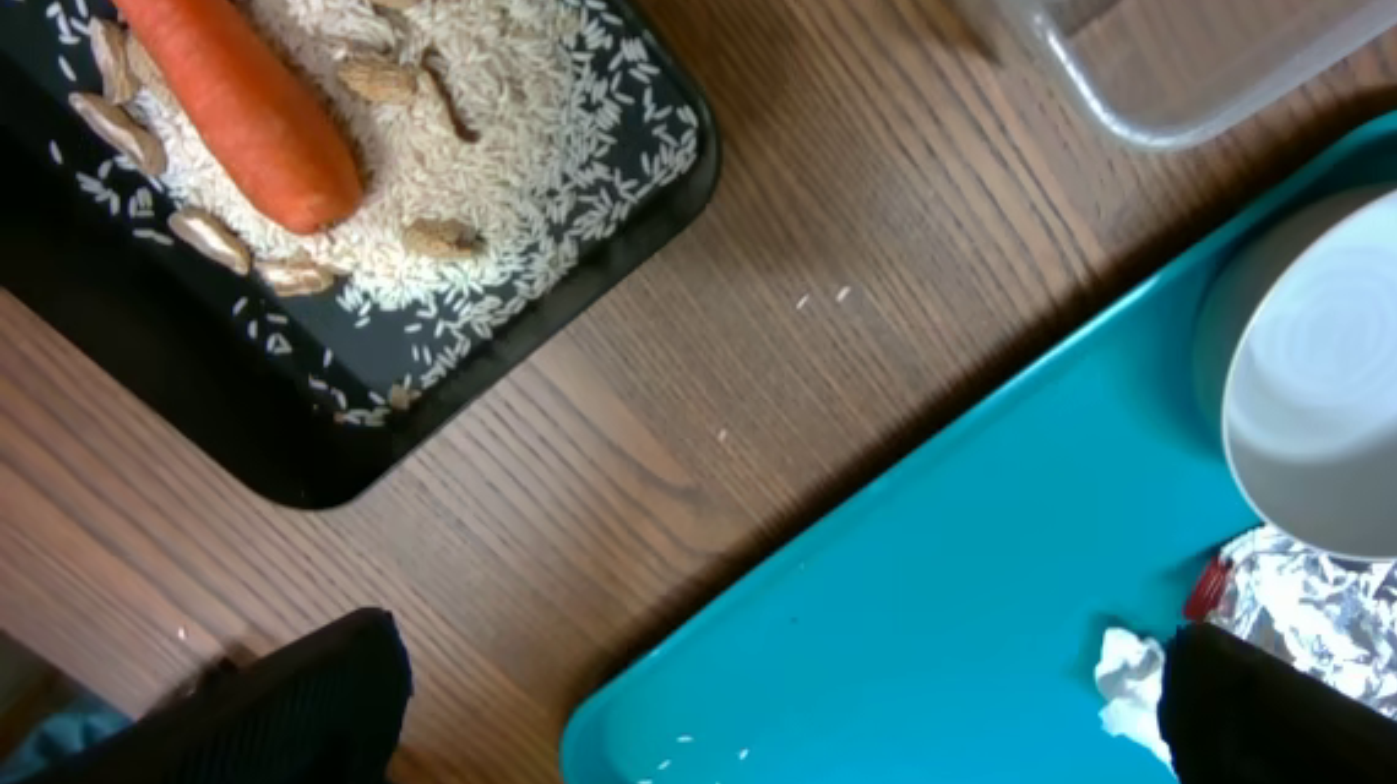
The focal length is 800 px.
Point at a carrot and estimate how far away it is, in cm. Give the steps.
Pixel: (275, 140)
Endpoints: (175, 97), (256, 34)
Apparent size = √((256 - 175)² + (97 - 34)²) = 103 px
Real size ≈ 2.7 cm
Depth = focal length × real size / apparent size = 800 × 2.7 / 103 = 21.0 cm
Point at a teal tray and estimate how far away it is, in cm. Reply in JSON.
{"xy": [873, 684], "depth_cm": 32.1}
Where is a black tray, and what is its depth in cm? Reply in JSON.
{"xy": [138, 300], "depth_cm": 24.5}
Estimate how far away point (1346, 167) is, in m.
0.24
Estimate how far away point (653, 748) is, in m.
0.33
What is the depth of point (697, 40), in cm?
23.5
